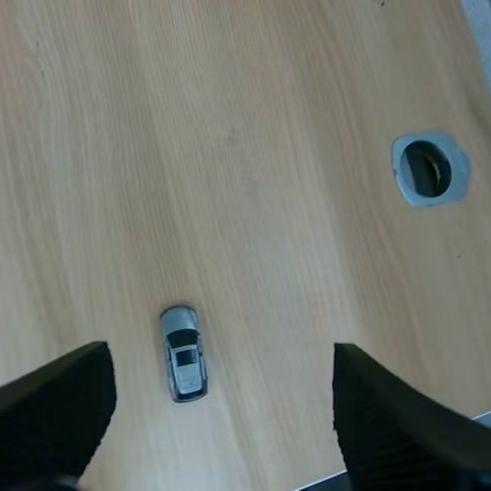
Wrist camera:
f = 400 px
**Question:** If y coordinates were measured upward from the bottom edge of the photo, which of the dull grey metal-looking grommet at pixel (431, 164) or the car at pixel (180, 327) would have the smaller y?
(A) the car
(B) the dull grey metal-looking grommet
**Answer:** A

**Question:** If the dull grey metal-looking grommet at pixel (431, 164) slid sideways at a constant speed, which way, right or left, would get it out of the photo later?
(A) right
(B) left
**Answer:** B

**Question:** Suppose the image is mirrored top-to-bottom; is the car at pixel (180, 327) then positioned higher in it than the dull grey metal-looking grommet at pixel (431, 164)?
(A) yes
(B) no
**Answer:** A

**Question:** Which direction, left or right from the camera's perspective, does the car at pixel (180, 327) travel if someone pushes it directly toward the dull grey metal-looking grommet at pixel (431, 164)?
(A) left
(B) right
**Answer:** B

